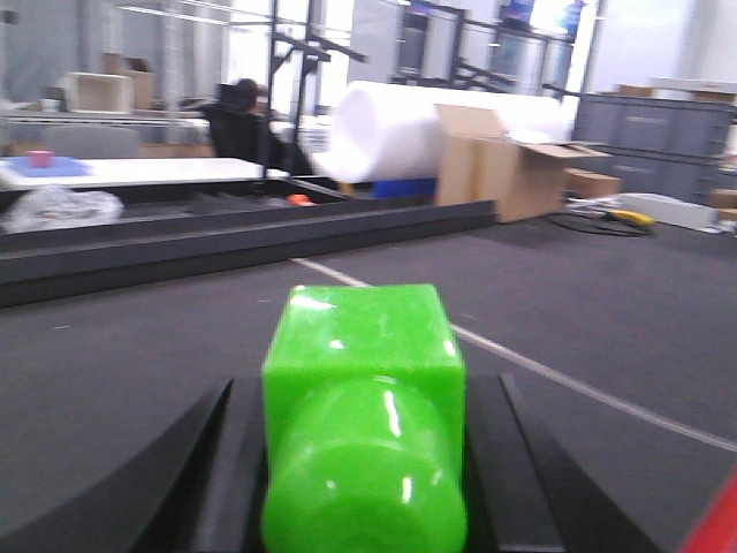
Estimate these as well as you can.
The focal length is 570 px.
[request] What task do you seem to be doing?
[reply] Picking up or moving a green object
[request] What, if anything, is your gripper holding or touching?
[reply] It seems to be holding a shiny green object.
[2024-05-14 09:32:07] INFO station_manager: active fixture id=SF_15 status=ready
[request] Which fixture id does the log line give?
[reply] The log line gives the fixture id SF_15.
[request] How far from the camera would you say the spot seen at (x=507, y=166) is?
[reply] 1.750 metres.
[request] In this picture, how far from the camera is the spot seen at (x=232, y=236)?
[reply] 1.186 metres.
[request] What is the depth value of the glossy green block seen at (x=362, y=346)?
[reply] 0.110 metres.
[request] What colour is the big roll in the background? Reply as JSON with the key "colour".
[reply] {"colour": "white"}
